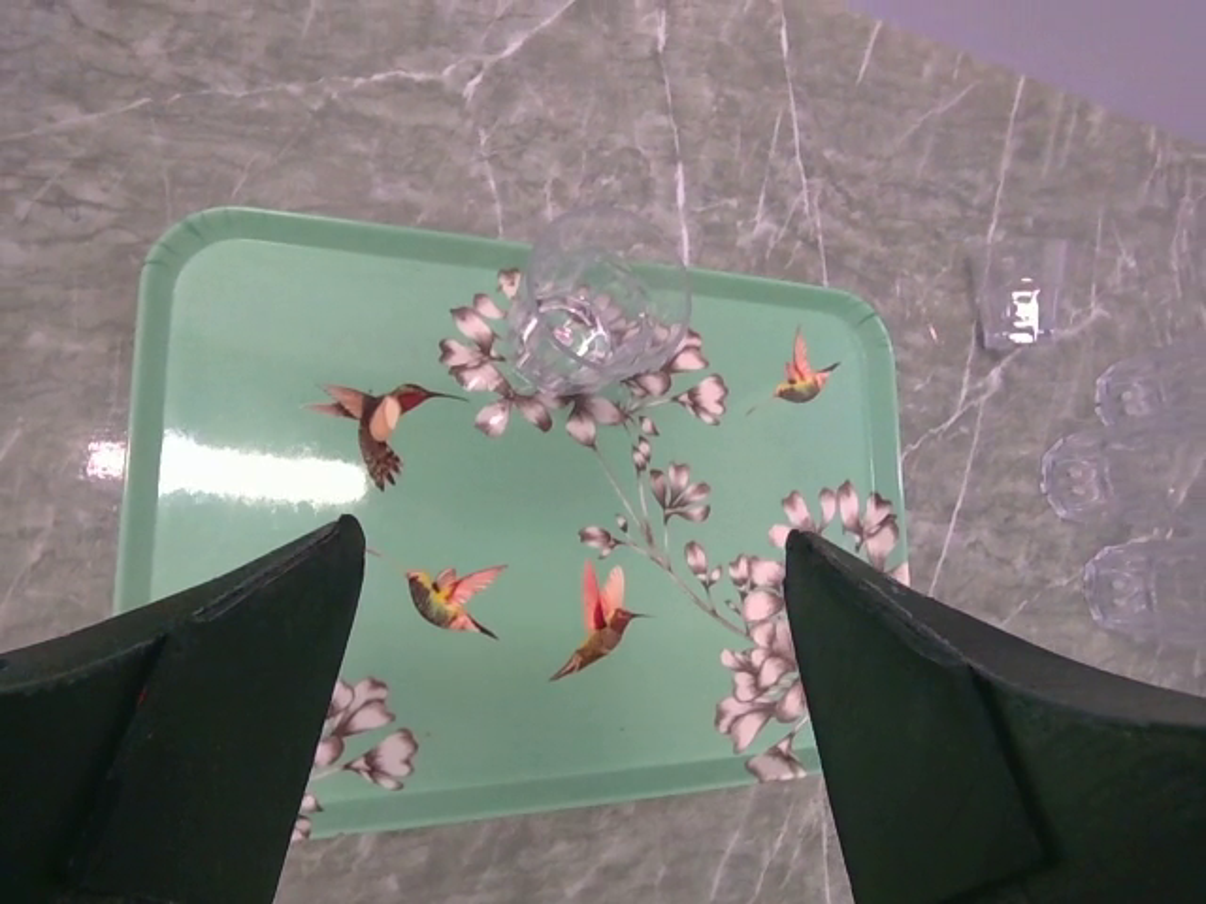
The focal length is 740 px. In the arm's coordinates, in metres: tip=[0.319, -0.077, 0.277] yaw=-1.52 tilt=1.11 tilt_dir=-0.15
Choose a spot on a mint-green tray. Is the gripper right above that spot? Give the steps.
Mint-green tray: pixel (266, 306)
Where the gripper would land: (412, 575)
Error right in the image ≈ -0.082 m
Error up in the image ≈ 0.135 m
Image right, in the arm's axes = (cos(yaw), sin(yaw)) = (cos(-1.52), sin(-1.52)) = (0.051, -0.999)
Image up, in the arm's axes = (-sin(yaw), cos(yaw)) = (0.999, 0.051)
Move = error right × image right + error up × image up = -0.082 × (0.051, -0.999) + 0.135 × (0.999, 0.051) = (0.131, 0.089) m
Goal = tip + move = (0.319, -0.077) + (0.131, 0.089) = (0.450, 0.012) m
Distance to move = √(0.131² + 0.089²) = 0.158 m
Lined up (within 0.02 m)? 0.158 ≥ 0.02, so no
